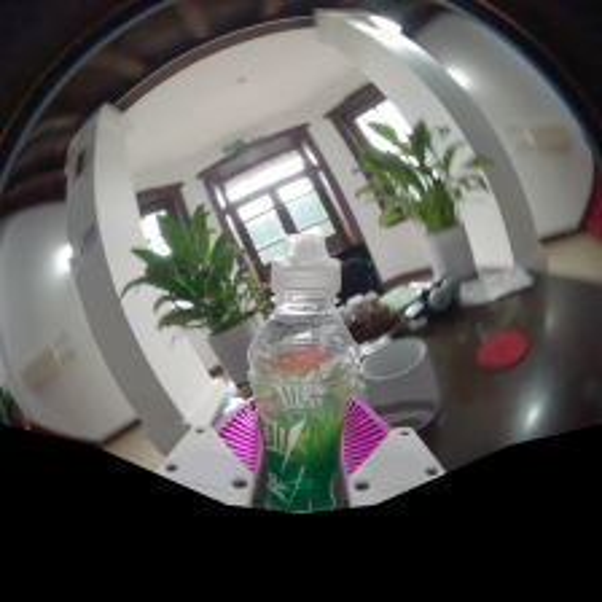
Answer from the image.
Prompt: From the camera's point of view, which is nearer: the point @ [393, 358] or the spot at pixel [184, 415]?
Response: the point @ [393, 358]

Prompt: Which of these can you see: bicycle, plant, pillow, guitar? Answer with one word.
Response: Plant

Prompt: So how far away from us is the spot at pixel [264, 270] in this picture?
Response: 378.1 cm

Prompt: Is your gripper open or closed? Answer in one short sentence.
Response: The gripper is open, with its fingers apart around the bottle.

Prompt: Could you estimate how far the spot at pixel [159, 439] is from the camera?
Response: 117.6 cm

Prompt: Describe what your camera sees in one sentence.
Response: A clear-capped bottle with a green lower part stands upright at the gripper, in front of a dark table with a white cup, a red disc and potted plants in a bright white-walled room.

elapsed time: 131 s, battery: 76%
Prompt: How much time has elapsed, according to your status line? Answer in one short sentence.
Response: 131 seconds have elapsed.

